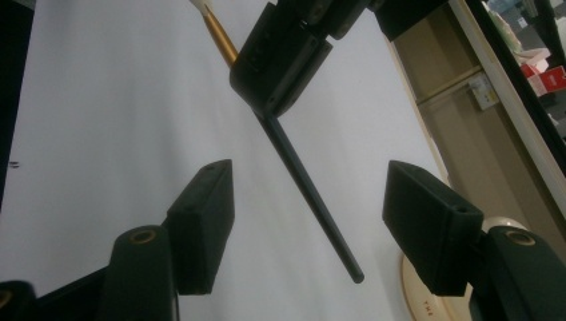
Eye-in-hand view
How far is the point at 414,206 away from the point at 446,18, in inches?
Roughly 73.2 in.
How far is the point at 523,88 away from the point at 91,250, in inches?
Roughly 49.9 in.
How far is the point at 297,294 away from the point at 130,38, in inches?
Roughly 7.6 in.
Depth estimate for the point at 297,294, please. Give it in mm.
Roughly 188 mm.
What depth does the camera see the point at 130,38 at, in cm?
Its depth is about 17.9 cm.
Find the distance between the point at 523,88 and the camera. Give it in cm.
Around 97.0 cm.
